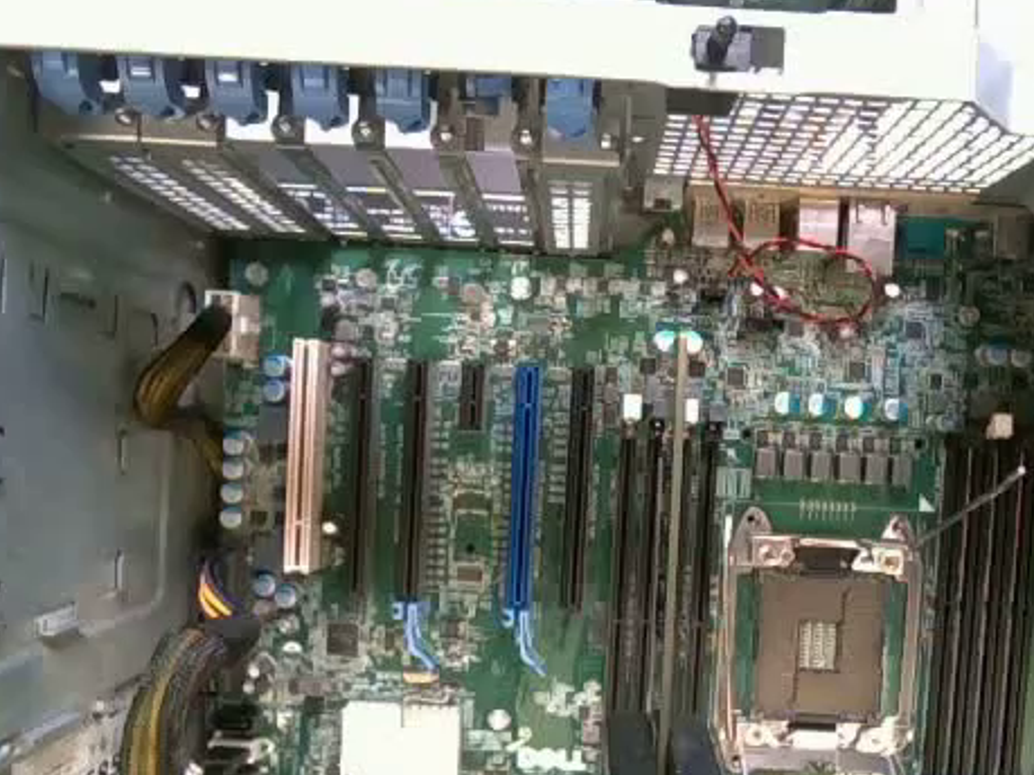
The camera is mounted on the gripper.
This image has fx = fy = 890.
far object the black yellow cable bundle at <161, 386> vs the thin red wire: The thin red wire.
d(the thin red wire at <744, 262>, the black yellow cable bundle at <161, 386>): 205 mm.
